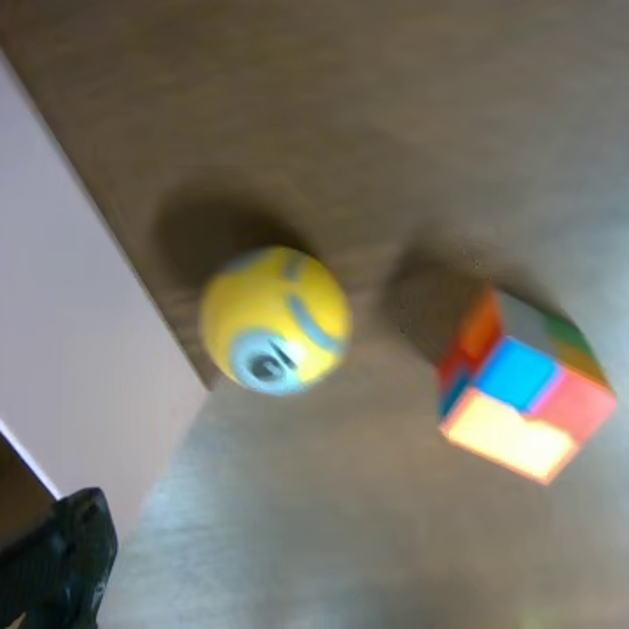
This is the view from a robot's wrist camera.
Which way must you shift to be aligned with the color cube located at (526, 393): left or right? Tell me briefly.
The color cube located at (526, 393) is positioned to the gripper's right.
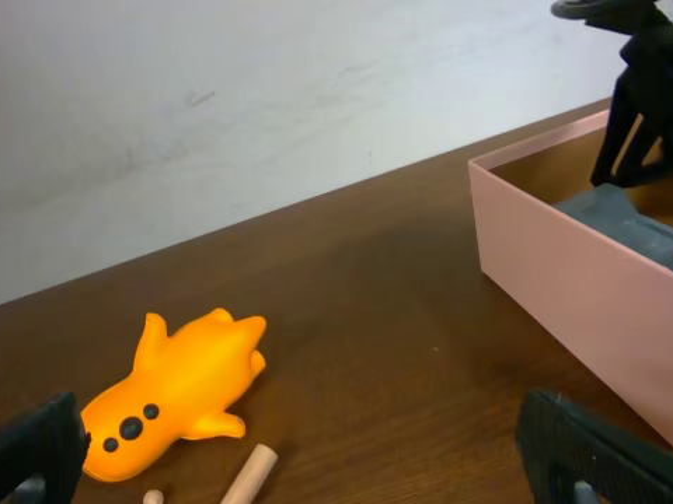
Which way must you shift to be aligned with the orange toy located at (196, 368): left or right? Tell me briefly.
The orange toy located at (196, 368) is positioned to the gripper's left.
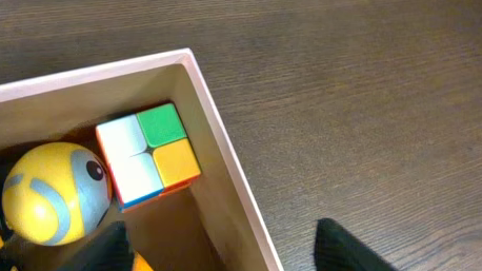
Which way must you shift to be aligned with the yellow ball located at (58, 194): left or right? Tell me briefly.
The yellow ball located at (58, 194) is positioned to the gripper's left.
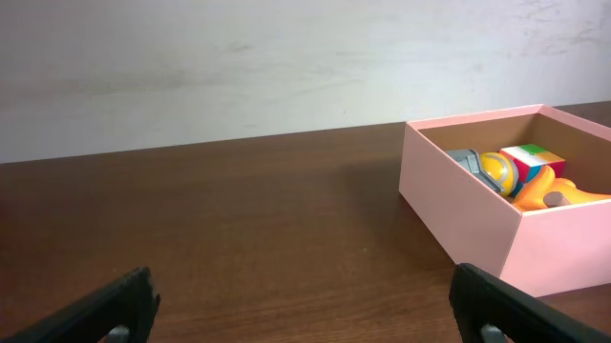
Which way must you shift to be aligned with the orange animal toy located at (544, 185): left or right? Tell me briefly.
The orange animal toy located at (544, 185) is positioned to the gripper's right.
